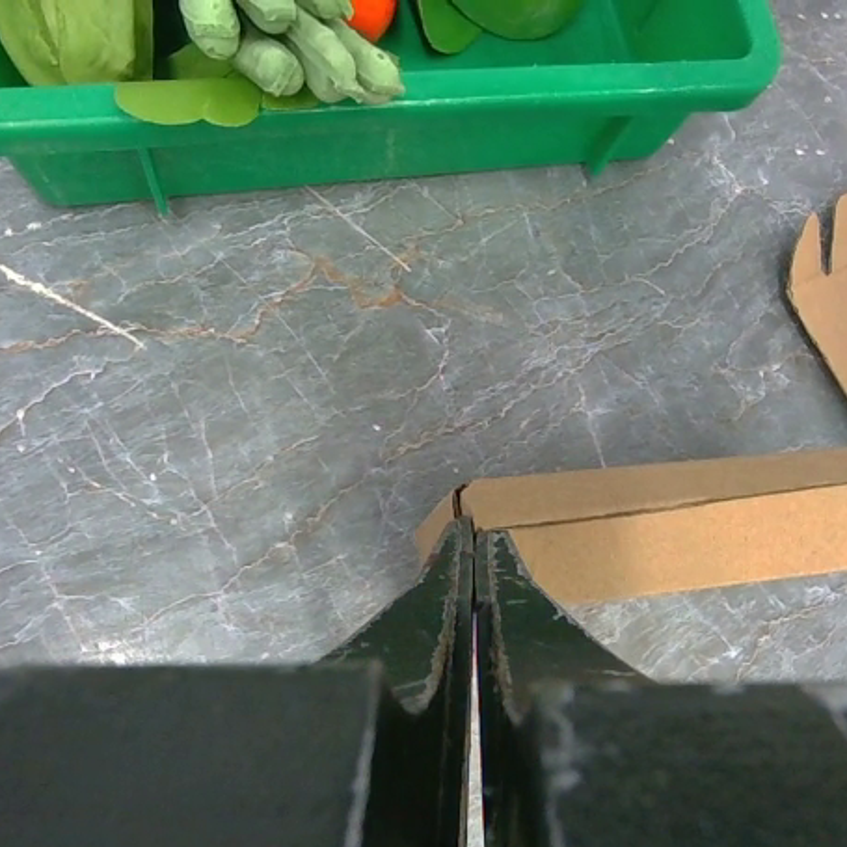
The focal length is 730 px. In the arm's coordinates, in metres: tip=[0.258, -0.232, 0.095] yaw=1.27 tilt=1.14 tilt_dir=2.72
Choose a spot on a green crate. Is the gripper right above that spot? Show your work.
Green crate: pixel (438, 131)
Spot straight below the gripper: (409, 578)
Error right in the image ≈ 0.000 m
Error up in the image ≈ 0.133 m
Image right, in the arm's axes = (cos(yaw), sin(yaw)) = (cos(1.27), sin(1.27)) = (0.296, 0.955)
Image up, in the arm's axes = (-sin(yaw), cos(yaw)) = (-0.955, 0.296)
Move = error right * image right + error up * image up = 0.000 * (0.296, 0.955) + 0.133 * (-0.955, 0.296) = (-0.127, 0.039) m
Goal = tip + move = (0.258, -0.232) + (-0.127, 0.039) = (0.131, -0.193) m
Distance to move = sqrt((-0.127)^2 + 0.039^2) = 0.133 m
Lined up (within 0.02 m)? 0.133 >= 0.02, so no
